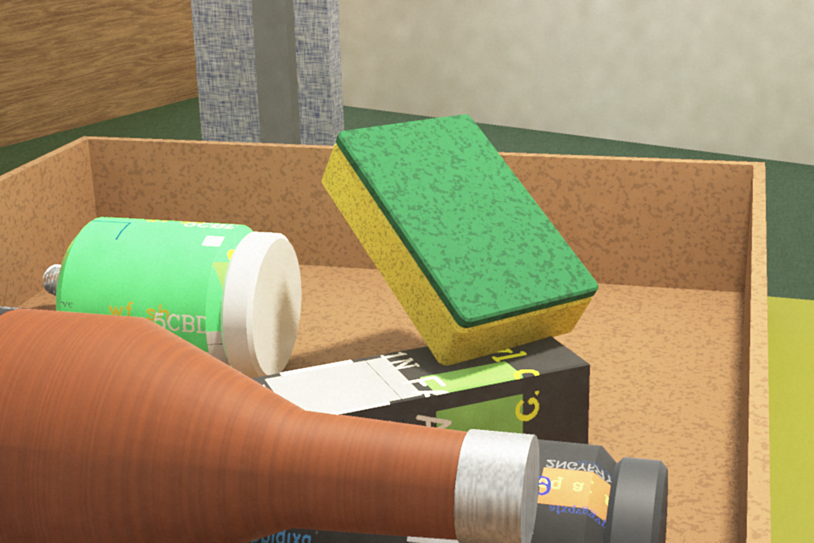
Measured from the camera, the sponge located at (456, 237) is 52.4 cm away.
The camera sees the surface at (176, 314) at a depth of 55.8 cm.
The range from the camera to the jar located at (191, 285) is 55.7 cm.
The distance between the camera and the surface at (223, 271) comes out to 56.0 cm.
